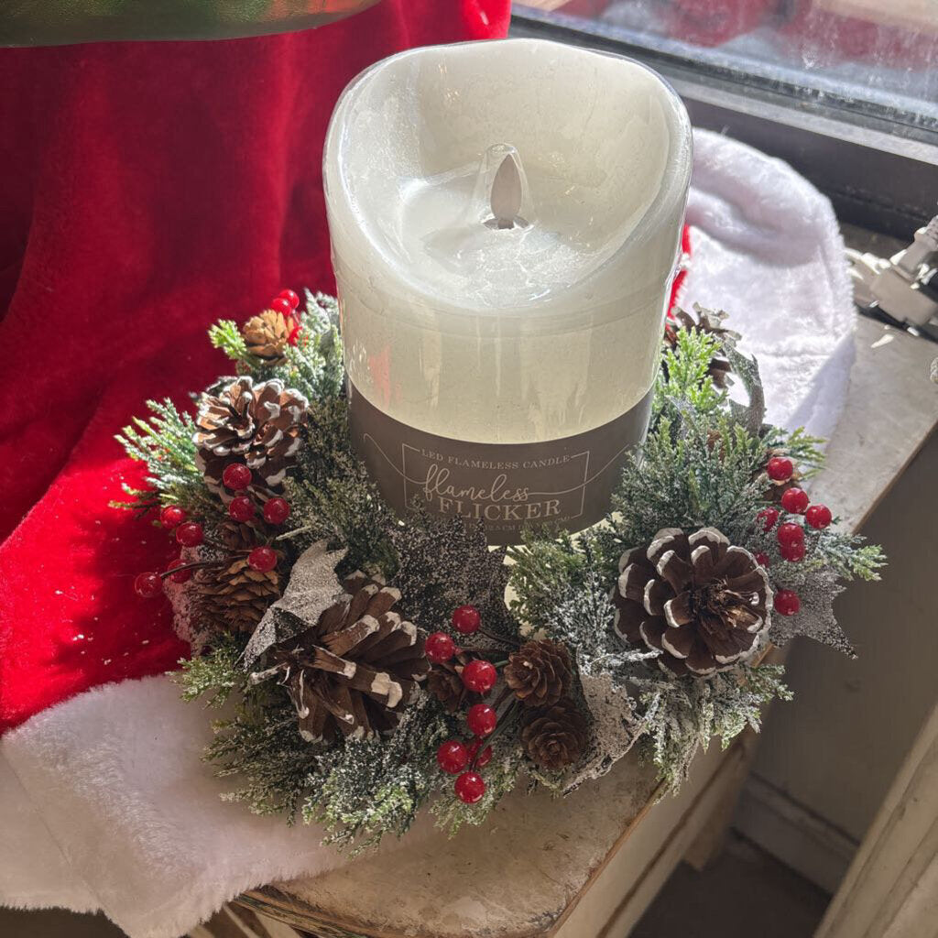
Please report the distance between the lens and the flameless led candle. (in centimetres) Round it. 46
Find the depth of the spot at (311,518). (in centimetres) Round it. 49
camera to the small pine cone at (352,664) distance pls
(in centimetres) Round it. 45
